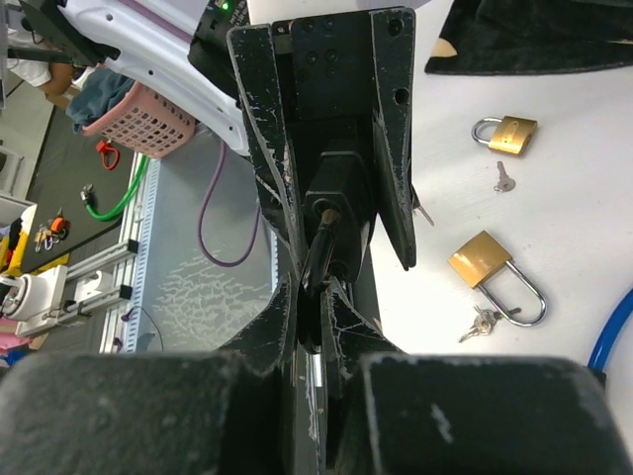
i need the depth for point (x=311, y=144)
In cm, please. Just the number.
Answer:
21.5
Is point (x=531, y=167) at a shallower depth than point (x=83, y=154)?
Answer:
yes
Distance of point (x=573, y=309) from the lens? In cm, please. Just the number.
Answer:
39.0
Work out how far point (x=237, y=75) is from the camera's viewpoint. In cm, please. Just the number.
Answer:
18.2
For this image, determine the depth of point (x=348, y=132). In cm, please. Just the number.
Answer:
21.3
